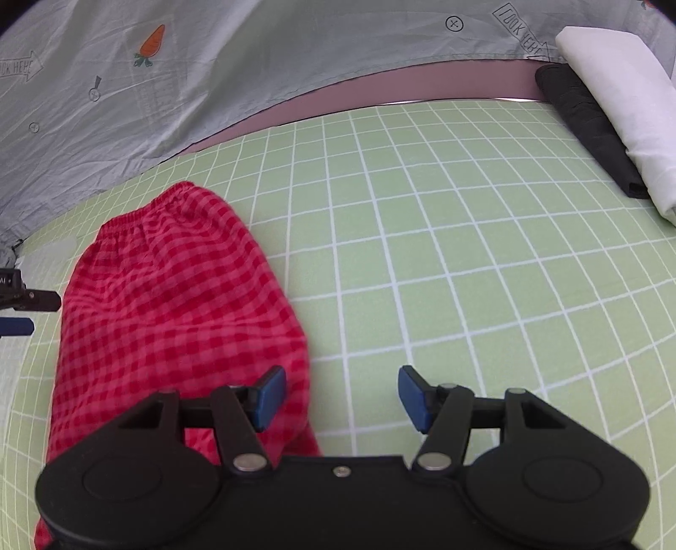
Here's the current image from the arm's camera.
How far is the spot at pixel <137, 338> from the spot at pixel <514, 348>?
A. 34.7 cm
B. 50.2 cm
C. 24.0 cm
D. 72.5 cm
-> C.
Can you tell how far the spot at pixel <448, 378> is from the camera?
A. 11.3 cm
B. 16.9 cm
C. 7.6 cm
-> B.
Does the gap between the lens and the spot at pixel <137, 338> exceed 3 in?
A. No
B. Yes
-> B.
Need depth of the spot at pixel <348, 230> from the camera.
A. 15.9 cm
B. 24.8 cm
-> B.
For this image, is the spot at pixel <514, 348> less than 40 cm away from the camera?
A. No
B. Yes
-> B.
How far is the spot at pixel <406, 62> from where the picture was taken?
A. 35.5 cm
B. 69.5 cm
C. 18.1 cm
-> A.
